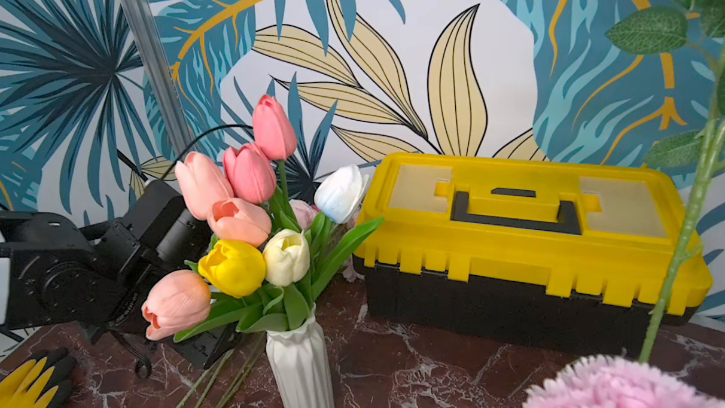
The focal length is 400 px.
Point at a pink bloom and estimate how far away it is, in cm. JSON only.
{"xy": [240, 222], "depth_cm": 27.3}
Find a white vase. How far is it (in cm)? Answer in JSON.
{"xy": [296, 349], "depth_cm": 38.6}
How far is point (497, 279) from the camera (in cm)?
45.1
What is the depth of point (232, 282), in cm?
25.5
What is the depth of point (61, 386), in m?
0.549
